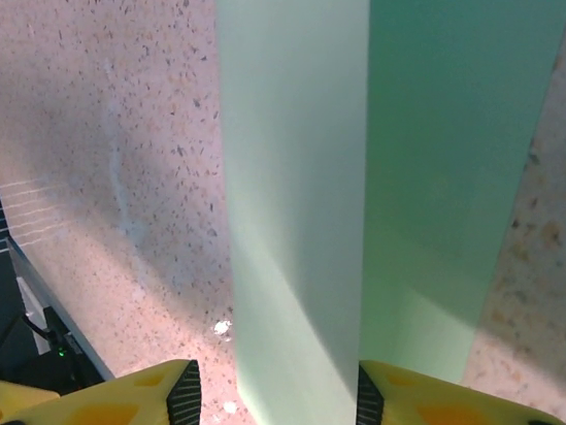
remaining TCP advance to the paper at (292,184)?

2.1 in

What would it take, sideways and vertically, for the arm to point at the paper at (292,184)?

Right by 0.2 in and up by 1.1 in

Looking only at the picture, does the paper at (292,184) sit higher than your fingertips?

Yes

